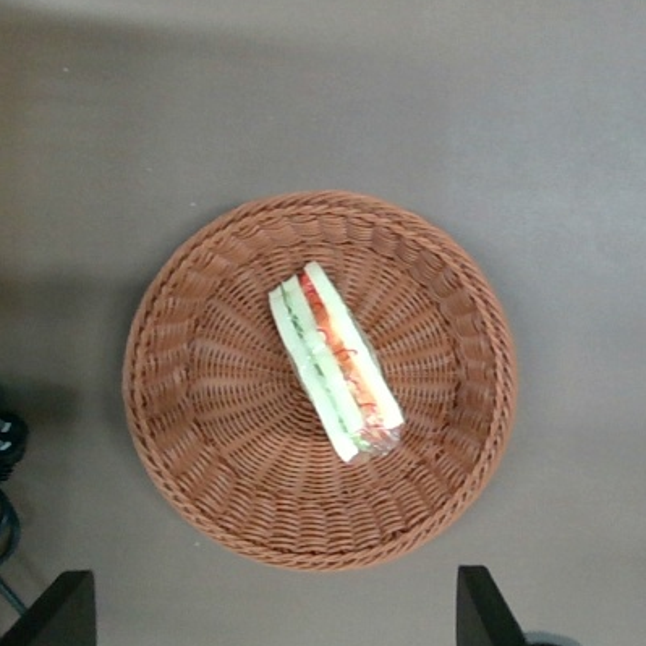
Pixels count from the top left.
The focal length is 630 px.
(1) Look at the basket at (x=216, y=447): is the sandwich to its left or its right in the photo?
Solution: right
(2) Is the basket at (x=216, y=447) too wide to be grasped by fingers that can open only to 40 centimeters? Reply YES or NO.
Solution: NO
